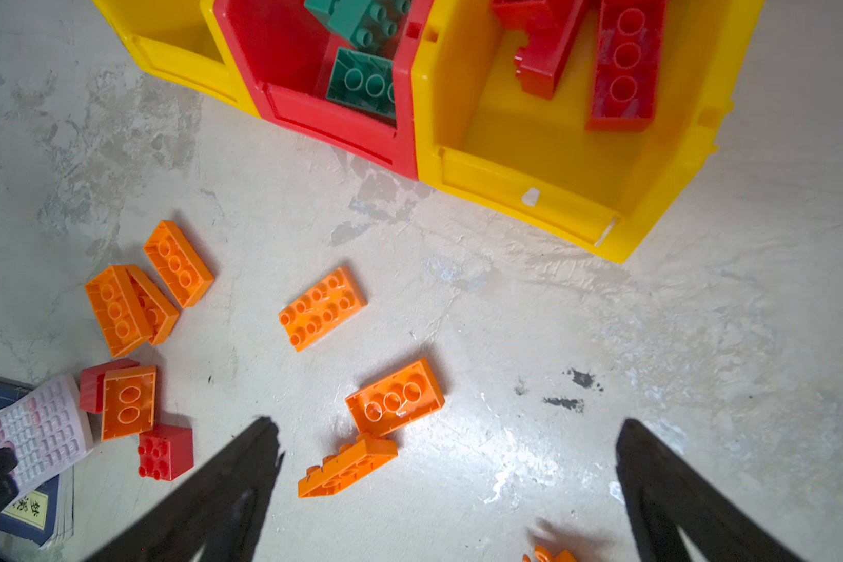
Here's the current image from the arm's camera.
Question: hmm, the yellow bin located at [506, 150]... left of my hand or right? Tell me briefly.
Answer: Right, judging by the image.

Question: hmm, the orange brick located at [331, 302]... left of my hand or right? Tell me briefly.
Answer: Left, judging by the image.

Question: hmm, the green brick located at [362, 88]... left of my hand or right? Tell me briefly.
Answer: Left, judging by the image.

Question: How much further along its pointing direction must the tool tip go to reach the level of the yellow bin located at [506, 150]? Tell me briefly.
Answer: About 15.8 cm, forward only.

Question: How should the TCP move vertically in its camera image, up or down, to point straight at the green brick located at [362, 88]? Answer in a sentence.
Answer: Camera frame says up.

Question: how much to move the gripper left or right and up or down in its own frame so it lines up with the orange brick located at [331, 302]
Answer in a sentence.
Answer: Aligning the claw with the orange brick located at [331, 302] in the gripper's frame takes 8.0 cm to the left and 5.5 cm down.

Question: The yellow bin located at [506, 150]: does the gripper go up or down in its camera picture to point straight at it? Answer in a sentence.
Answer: Shift up, then it points at the yellow bin located at [506, 150].

